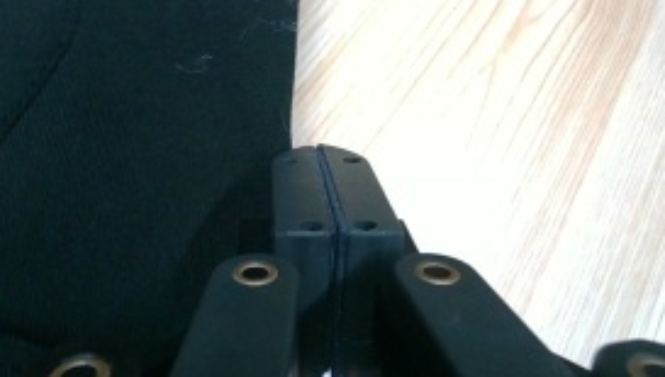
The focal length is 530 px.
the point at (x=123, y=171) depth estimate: 98 mm
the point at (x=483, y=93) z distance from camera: 153 mm
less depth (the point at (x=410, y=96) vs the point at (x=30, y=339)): the point at (x=30, y=339)
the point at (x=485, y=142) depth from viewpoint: 148 mm
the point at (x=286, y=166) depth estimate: 106 mm
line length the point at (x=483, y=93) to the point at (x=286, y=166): 73 mm
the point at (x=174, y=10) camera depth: 114 mm
